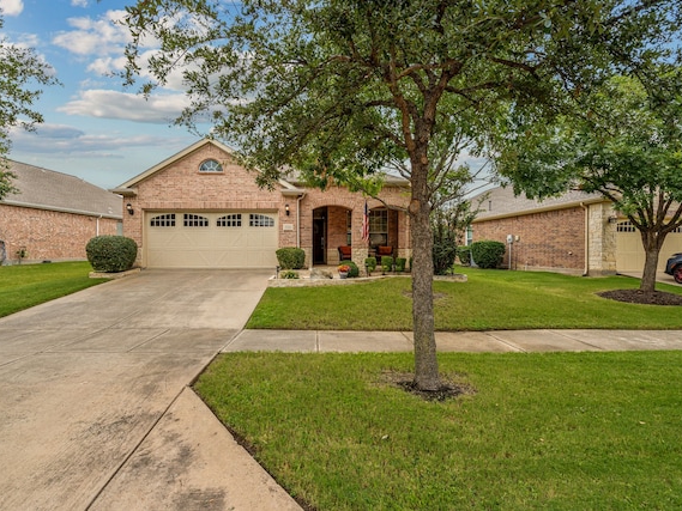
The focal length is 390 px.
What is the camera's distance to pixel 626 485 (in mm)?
2778

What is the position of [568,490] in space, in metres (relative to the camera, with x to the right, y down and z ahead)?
(1.56, 1.61, 2.71)

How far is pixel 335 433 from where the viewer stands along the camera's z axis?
11.3ft

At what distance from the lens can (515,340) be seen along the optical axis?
23.6ft

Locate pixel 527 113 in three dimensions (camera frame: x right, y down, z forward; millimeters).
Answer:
(2631, -2010, 5548)

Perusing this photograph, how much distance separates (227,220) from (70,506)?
1380 centimetres

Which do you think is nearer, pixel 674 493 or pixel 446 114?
pixel 674 493

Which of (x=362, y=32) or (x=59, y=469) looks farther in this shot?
(x=362, y=32)

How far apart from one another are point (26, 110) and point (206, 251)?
8857mm

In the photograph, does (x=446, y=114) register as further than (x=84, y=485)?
Yes

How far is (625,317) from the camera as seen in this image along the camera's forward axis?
911 centimetres

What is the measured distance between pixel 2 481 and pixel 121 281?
11210 millimetres

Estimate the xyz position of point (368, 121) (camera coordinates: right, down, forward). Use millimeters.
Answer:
(386, -1899, 5521)

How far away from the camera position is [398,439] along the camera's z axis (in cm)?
335

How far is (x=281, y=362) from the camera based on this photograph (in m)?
5.51

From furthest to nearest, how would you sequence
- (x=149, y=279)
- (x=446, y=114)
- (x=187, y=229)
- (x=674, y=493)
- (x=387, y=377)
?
(x=187, y=229), (x=149, y=279), (x=446, y=114), (x=387, y=377), (x=674, y=493)

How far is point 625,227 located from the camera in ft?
54.2

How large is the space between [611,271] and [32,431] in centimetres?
1873

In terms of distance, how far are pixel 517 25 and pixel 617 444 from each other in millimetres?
3707

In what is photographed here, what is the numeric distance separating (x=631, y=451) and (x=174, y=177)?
1572 centimetres

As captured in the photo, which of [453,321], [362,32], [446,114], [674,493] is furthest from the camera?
[453,321]

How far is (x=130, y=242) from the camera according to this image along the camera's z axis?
1405 centimetres

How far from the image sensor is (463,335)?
25.0 feet
